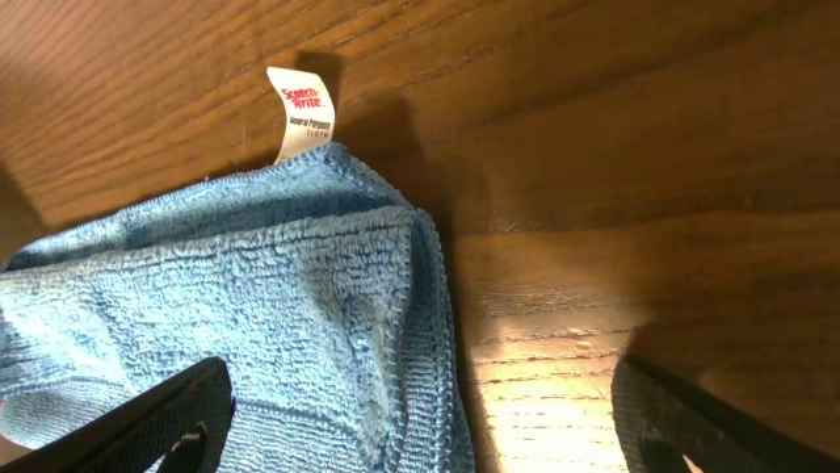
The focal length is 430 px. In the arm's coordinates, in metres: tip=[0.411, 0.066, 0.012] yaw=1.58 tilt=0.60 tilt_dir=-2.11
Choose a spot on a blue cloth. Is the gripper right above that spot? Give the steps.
Blue cloth: pixel (269, 270)
Spot straight below the gripper: (447, 364)
Error right in the image: about -0.051 m
Error up in the image: about 0.020 m
Image right, in the arm's axes = (cos(yaw), sin(yaw)) = (cos(1.58), sin(1.58)) = (-0.009, 1.000)
Image up, in the arm's axes = (-sin(yaw), cos(yaw)) = (-1.000, -0.009)
Move = error right * image right + error up * image up = -0.051 * (-0.009, 1.000) + 0.020 * (-1.000, -0.009) = (-0.020, -0.051) m
Goal = tip + move = (0.411, 0.066) + (-0.020, -0.051) = (0.391, 0.015) m
Length of the move = sqrt((-0.020)^2 + (-0.051)^2) = 0.055 m
Lined up (within 0.02 m)? 0.055 >= 0.02, so no
